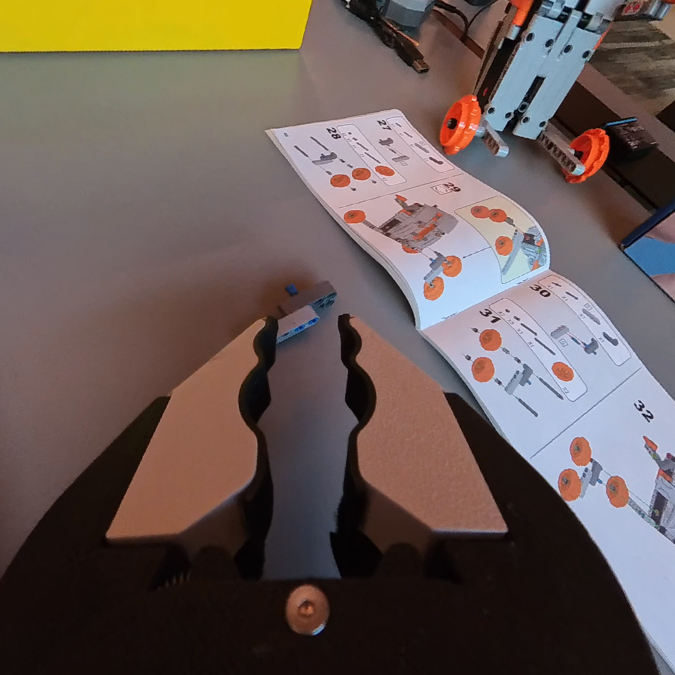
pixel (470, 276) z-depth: 23.0 cm
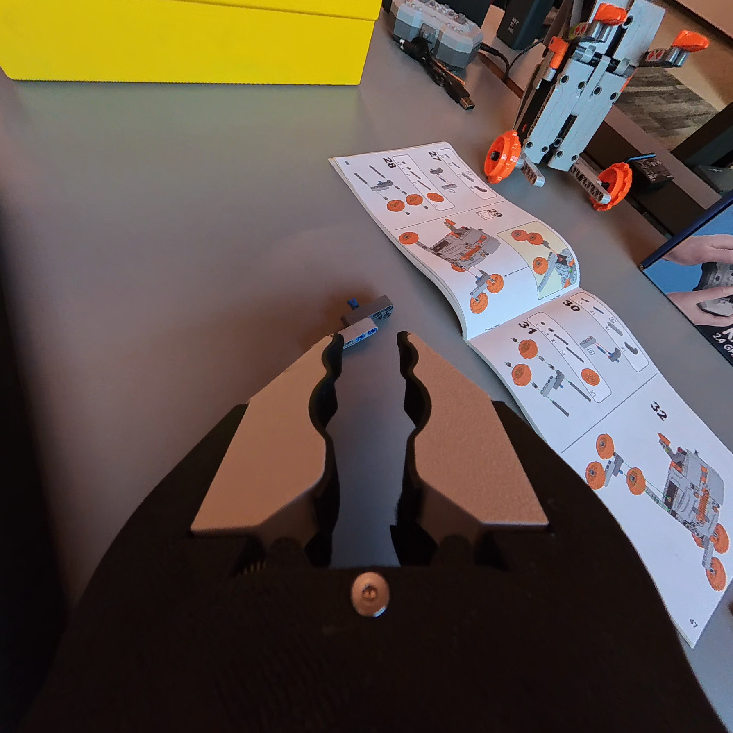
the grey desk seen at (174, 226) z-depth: 20.2 cm
